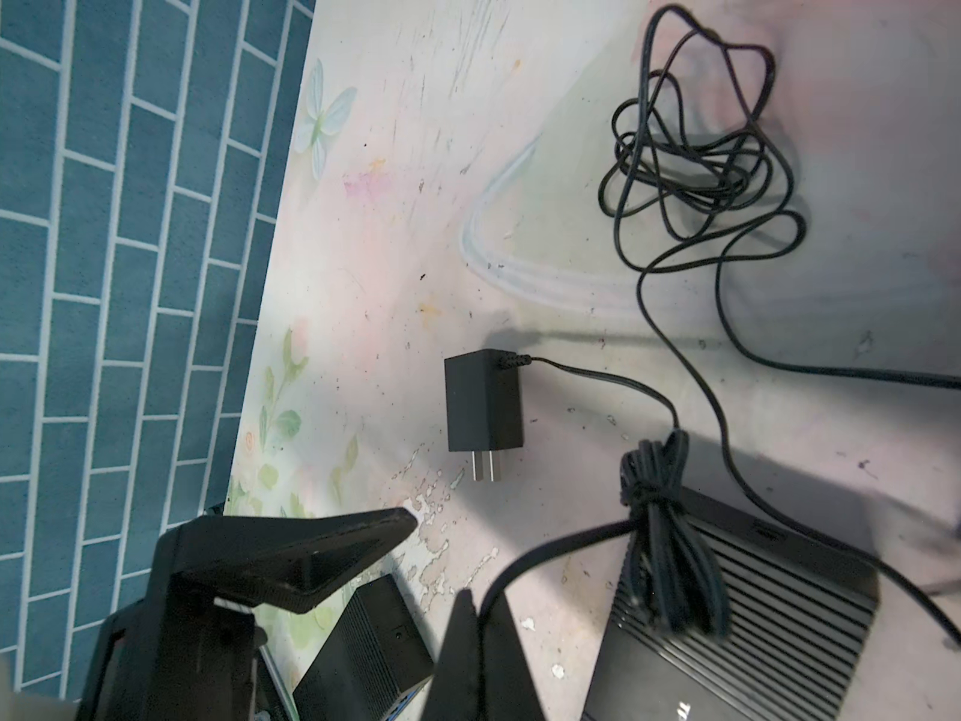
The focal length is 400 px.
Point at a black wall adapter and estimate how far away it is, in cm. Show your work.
Pixel: (485, 404)
Edges: (447, 417), (521, 413)
Apparent span = sqrt((521 - 447)**2 + (417 - 413)**2) = 74 px
True span ~ 4.0 cm
Depth = focal length * true span / apparent span = 400 * 4.0 / 74 = 21.6 cm
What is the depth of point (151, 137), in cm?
40.6
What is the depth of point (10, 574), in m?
0.449
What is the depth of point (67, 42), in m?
0.350
